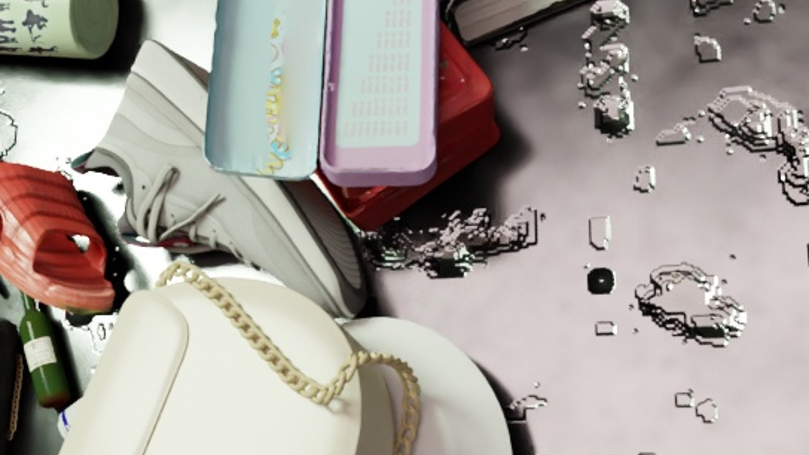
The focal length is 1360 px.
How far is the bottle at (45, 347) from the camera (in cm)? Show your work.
Opposite edges: (26, 296), (59, 411)
True size across the line of sight ~ 9.1 cm
Apparent size = sqrt((59 - 26)**2 + (411 - 296)**2) = 120 px
Depth = focal length * true size / apparent size = 1360 * 9.1 / 120 = 103.1 cm
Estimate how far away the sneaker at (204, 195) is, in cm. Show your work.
Opposite edges: (129, 71), (359, 314)
True size across the line of sight ~ 23.8 cm
Apparent size = sqrt((359 - 129)**2 + (314 - 71)**2) = 335 px
Depth = focal length * true size / apparent size = 1360 * 23.8 / 335 = 96.6 cm
